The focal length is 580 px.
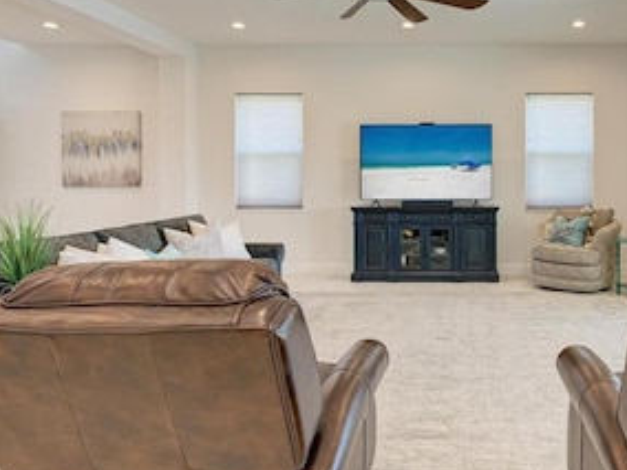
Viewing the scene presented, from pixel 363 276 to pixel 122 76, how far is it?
146 inches

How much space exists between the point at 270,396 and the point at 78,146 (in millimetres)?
7005

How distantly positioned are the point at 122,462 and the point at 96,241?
8.29 ft

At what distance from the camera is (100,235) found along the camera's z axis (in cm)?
398

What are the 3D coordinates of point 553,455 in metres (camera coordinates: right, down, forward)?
(1.01, 0.92, 2.35)

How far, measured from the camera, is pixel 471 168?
6294 millimetres

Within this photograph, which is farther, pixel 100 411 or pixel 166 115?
pixel 166 115

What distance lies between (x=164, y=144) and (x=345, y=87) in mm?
2126

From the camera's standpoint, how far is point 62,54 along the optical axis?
24.7 ft

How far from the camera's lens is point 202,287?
1.24 m

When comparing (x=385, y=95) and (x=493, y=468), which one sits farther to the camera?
(x=385, y=95)

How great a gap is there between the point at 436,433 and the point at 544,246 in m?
3.54

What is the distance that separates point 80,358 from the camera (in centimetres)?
131

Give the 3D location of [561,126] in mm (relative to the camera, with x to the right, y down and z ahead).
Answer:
(2894, -1256, 6179)

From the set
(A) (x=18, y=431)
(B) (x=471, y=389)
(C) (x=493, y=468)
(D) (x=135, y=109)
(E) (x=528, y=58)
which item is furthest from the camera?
(D) (x=135, y=109)

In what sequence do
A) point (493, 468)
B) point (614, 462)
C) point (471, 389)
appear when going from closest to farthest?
point (614, 462)
point (493, 468)
point (471, 389)

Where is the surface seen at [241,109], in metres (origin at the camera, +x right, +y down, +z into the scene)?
(-0.77, -1.53, 7.18)

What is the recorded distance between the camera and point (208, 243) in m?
4.37

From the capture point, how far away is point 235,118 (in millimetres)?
7178

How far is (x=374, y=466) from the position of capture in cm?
248

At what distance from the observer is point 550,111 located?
244 inches

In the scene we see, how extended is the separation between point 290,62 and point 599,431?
619cm
